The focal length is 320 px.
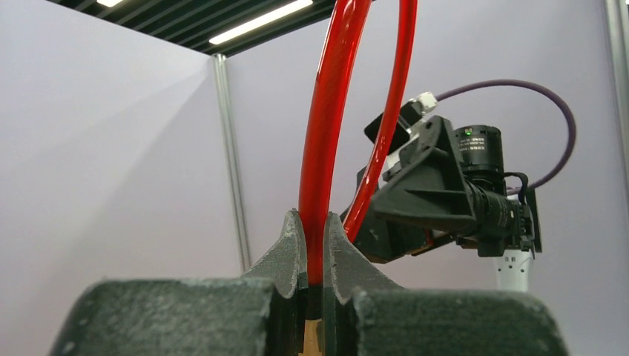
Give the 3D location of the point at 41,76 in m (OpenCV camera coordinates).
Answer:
(-0.568, -0.215, 0.647)

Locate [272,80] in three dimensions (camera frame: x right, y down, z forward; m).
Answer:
(-0.150, -0.317, 1.007)

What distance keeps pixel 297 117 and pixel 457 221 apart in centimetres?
79.9

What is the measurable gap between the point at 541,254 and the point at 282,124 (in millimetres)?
758

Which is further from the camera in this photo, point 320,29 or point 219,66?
point 219,66

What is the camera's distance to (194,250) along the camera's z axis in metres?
0.927

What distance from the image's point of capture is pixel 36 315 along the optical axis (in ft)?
1.953

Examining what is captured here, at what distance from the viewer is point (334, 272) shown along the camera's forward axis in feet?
0.264

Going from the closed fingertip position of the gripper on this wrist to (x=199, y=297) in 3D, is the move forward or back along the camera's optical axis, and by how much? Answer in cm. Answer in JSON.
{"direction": "back", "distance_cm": 11.6}

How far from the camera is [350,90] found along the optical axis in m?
0.893

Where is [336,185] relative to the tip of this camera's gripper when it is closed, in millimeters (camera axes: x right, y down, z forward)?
(48, -4, 788)

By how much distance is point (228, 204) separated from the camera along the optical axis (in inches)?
42.12

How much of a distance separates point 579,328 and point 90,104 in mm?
1197

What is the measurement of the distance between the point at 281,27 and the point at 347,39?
3.480 meters

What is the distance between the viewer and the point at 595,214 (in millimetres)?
664

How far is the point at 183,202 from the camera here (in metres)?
0.915

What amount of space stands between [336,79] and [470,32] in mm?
784

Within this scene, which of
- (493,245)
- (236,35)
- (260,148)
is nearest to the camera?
(493,245)

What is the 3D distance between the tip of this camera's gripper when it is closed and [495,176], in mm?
263

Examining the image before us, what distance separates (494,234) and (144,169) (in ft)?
2.642

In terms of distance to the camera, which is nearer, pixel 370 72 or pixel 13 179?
pixel 13 179

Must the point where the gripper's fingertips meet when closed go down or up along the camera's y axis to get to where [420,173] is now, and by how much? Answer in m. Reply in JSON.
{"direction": "up", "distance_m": 0.024}

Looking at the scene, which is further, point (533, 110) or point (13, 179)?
point (533, 110)

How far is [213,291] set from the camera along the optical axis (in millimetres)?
34

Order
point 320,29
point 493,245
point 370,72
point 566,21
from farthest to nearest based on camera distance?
1. point 320,29
2. point 370,72
3. point 566,21
4. point 493,245

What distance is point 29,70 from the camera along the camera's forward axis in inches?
24.78

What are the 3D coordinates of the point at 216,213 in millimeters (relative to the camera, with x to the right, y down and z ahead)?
(-330, 101, 1016)
